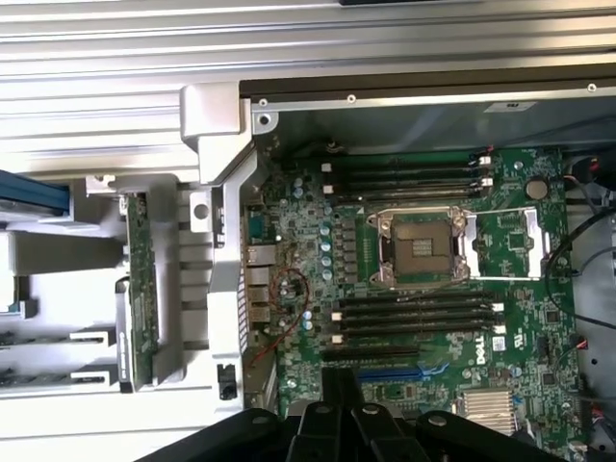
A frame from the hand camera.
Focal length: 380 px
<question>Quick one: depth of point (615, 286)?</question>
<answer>roughly 363 millimeters</answer>
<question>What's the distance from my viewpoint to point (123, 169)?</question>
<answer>roughly 387 millimeters</answer>
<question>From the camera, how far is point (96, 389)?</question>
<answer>roughly 375 millimeters</answer>
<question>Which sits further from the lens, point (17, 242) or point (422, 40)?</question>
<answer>point (422, 40)</answer>
